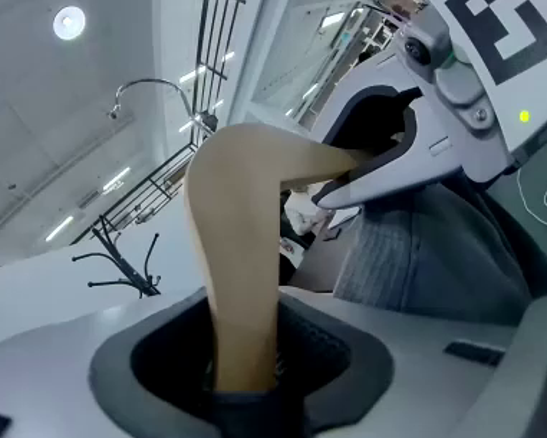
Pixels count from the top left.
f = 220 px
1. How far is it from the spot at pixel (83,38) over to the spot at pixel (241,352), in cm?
521.1 cm.
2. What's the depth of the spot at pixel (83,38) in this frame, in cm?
218.7 cm.
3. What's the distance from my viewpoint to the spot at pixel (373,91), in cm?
13.4 cm.
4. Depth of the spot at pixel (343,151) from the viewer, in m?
0.147 m.
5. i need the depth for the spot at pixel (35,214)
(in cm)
384.7 cm.
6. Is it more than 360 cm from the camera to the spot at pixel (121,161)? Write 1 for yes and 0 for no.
1
